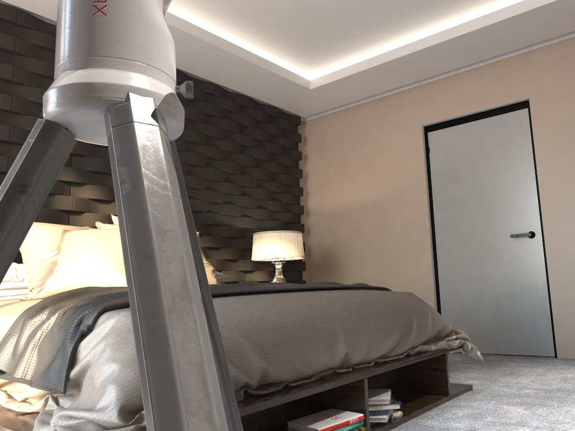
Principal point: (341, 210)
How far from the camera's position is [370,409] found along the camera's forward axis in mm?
2067

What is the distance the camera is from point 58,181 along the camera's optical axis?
10.8ft

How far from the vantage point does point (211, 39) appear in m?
3.80

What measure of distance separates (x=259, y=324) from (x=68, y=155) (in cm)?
135

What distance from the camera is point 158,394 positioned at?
0.26 metres

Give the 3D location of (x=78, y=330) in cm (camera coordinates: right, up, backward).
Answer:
(-80, -36, -150)

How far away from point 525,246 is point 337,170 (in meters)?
2.10

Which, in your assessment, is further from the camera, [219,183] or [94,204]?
[219,183]

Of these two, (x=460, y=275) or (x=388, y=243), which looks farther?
(x=388, y=243)

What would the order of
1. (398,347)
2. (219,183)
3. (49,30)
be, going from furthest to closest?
(219,183), (49,30), (398,347)

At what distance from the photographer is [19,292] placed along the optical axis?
8.55 ft

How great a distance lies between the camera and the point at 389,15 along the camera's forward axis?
3.85 m

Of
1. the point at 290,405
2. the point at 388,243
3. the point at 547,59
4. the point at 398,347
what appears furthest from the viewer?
the point at 388,243

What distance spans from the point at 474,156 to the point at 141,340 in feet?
14.3

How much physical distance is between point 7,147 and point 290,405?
247 centimetres

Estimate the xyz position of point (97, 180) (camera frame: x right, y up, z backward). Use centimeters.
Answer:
(-174, 21, -353)

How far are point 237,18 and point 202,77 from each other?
0.79 m

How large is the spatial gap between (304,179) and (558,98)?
2713 mm

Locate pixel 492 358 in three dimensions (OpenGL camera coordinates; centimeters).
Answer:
(119, -117, -392)

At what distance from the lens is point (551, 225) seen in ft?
12.8

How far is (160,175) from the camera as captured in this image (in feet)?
1.08

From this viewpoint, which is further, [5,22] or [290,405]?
[5,22]

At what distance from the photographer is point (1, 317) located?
1966 mm
